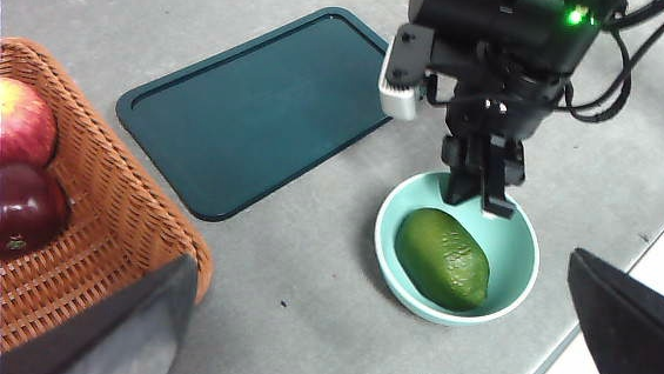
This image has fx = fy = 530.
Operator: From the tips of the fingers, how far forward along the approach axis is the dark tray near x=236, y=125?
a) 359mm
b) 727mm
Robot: a) 359mm
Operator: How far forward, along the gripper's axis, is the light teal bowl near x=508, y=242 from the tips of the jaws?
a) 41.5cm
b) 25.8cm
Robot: b) 25.8cm
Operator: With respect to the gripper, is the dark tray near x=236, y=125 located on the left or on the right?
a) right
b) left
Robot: b) left
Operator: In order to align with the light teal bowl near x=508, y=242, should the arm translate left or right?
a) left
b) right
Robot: b) right
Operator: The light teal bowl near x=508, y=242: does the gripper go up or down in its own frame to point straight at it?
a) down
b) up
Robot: a) down
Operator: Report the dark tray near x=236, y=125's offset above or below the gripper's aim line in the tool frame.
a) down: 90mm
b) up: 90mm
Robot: a) down: 90mm
